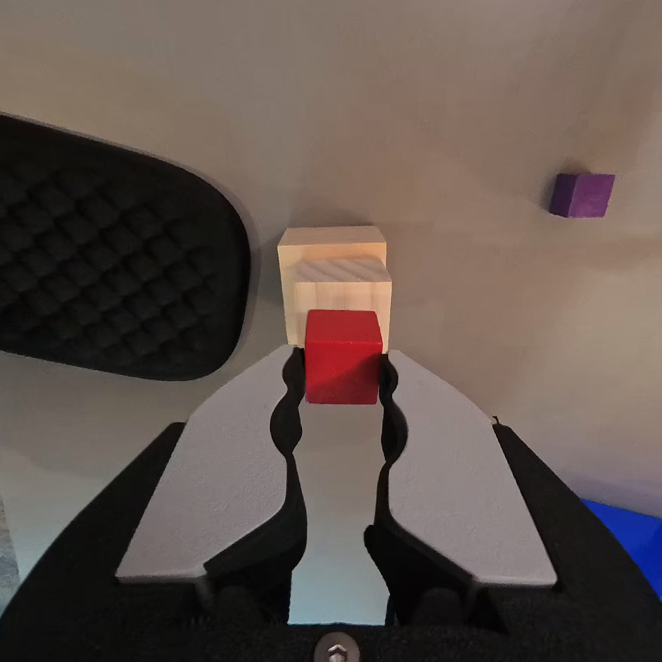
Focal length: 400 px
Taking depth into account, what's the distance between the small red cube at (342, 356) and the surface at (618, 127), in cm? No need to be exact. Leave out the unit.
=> 21
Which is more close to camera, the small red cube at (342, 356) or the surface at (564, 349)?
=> small red cube at (342, 356)
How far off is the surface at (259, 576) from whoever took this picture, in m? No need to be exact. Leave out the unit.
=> 0.06
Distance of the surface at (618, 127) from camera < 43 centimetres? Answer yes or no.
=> Yes.
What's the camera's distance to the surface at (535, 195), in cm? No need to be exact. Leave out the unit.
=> 23
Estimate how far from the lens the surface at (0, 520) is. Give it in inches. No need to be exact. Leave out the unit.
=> 49
